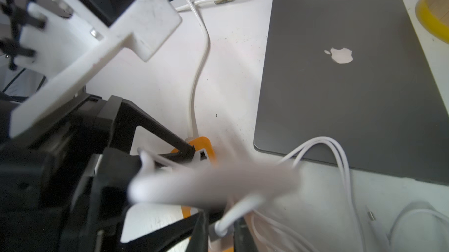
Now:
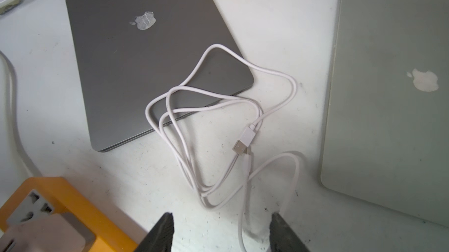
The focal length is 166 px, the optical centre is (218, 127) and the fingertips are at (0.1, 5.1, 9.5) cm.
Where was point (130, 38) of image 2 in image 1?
[318, 65]
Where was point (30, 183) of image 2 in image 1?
[203, 142]
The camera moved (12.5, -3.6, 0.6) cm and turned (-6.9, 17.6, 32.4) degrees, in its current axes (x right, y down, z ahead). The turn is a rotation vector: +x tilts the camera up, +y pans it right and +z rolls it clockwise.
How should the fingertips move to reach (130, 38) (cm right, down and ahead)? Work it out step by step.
Match in image 1: (318, 65)
Lens distortion: small
Without the rotation = (318, 65) rotated by (6.9, -17.6, -32.4) degrees = (214, 19)
Disparity in x = 214 − 130 = 84 px
Pixels from centre = 214 − 218 = -4 px
Depth = (focal length × move right − pixels from centre × move ahead) / disparity = (166 × 12.5 − (-4) × 0.6) / 84 = (2075 − (-2.4)) / 84 = 2077.4 / 84 = 24.7 cm
Right of the camera ≈ -13.1 cm
Down from the camera ≈ -12.3 cm
Offset = (right, down, depth) − fingertips = (-13.1, -12.3, 24.7) − (0.1, 5.1, 9.5) = (-13.2, -17.4, 15.2) cm
Between the fingers? no
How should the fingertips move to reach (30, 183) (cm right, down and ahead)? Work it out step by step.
Match in image 1: (203, 142)
Lens distortion: small
Without the rotation = (203, 142) rotated by (6.9, -17.6, -32.4) degrees = (157, 144)
Disparity in x = 157 − 30 = 127 px
Pixels from centre = 157 − 218 = -61 px
Depth = (focal length × move right − pixels from centre × move ahead) / disparity = (166 × 12.5 − (-61) × 0.6) / 127 = (2075 − (-36.6)) / 127 = 2111.6 / 127 = 16.6 cm
Right of the camera ≈ -18.8 cm
Down from the camera ≈ 5.3 cm
Offset = (right, down, depth) − fingertips = (-18.8, 5.3, 16.6) − (0.1, 5.1, 9.5) = (-18.9, 0.2, 7.1) cm
Between the fingers? no
